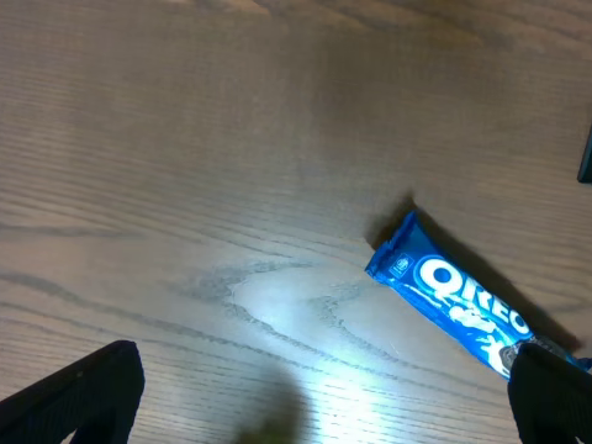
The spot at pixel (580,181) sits 285 mm from the camera.
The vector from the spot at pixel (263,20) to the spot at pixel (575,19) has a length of 229 mm.
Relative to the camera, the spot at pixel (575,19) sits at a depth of 276 mm.
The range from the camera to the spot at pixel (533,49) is 281 mm.
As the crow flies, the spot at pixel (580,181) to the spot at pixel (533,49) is 104 mm.
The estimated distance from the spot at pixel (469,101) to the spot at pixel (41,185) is 339 mm.
